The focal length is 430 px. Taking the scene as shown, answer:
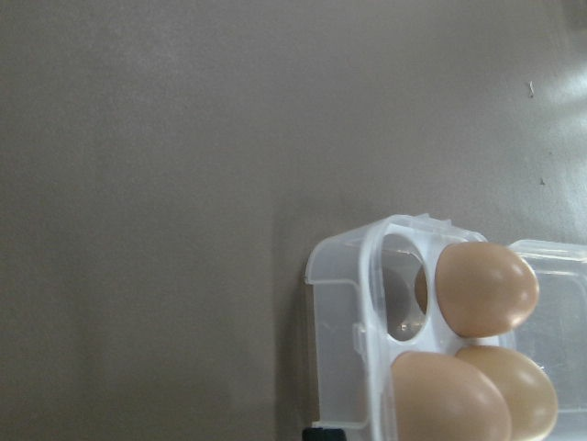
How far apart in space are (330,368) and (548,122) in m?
0.413

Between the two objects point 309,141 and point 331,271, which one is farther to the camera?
point 309,141

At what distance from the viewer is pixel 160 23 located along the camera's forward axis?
0.542 feet

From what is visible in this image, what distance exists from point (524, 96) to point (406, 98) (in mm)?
215

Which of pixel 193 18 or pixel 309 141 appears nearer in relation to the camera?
pixel 193 18

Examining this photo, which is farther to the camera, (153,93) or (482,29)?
(482,29)

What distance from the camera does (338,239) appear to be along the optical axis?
0.615 feet

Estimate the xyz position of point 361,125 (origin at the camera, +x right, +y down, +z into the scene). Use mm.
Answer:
(37, -54, 235)

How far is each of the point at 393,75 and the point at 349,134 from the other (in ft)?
0.226

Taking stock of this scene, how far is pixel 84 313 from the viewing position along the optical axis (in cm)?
12.7

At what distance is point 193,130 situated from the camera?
6.49 inches

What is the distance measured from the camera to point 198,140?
165 millimetres

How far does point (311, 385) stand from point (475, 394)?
64mm

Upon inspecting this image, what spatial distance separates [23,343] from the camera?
0.381 feet

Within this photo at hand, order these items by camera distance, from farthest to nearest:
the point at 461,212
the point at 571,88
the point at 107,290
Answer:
the point at 571,88, the point at 461,212, the point at 107,290

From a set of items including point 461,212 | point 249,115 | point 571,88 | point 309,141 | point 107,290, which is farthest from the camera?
point 571,88

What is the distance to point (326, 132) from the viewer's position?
0.215m

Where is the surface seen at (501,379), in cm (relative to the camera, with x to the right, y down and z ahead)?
(8.5, 6.4, 17.5)

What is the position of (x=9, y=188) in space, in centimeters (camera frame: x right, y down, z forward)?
(-8.1, -1.0, 12.1)

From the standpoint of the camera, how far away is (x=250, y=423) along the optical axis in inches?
6.10

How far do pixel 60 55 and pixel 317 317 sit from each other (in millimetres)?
132

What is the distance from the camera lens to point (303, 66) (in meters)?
0.214

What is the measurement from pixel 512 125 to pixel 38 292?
15.24 inches
